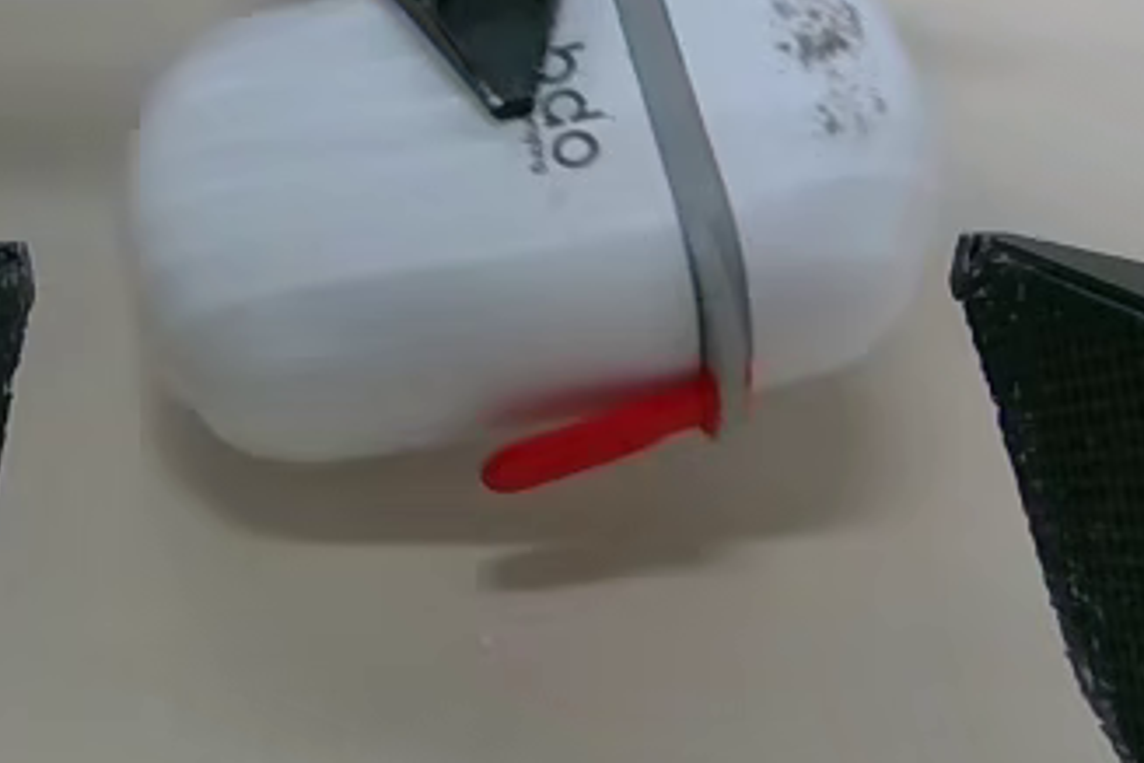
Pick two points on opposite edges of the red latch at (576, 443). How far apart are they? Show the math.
Physical size ≈ 2.9 cm
Endpoints: (488, 470), (716, 401)
Size in the image = √((716 − 488)² + (470 − 401)²) = 238 px
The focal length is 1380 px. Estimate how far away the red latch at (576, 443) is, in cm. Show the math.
Depth = focal length × physical size / size in the image = 1380 × 2.9 / 238 = 16.8 cm
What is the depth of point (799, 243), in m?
0.164
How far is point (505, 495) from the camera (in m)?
0.172
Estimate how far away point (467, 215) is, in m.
0.165
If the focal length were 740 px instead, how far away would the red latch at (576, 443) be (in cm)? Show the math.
Depth = focal length × physical size / size in the image = 740 × 2.9 / 238 = 9.0 cm
